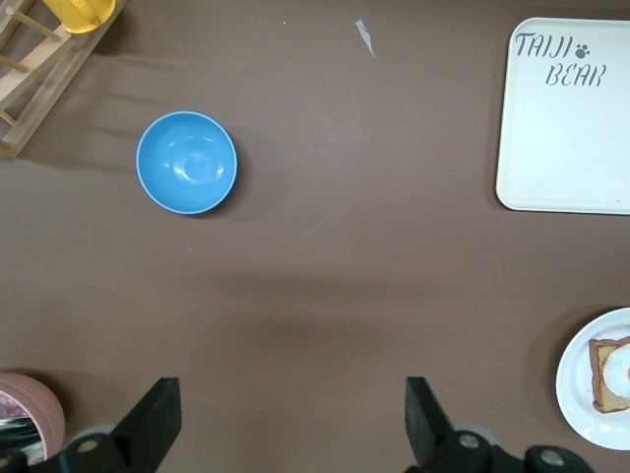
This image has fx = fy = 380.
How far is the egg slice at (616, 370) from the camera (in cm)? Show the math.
Real size ≈ 6.9 cm
Edges: (616, 349), (616, 394)
Size in the image = 394 − 349 = 45 px
Depth = focal length × real size / size in the image = 380 × 6.9 / 45 = 58.3 cm
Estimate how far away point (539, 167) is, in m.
0.551
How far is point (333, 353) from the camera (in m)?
0.586
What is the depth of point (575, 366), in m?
0.574
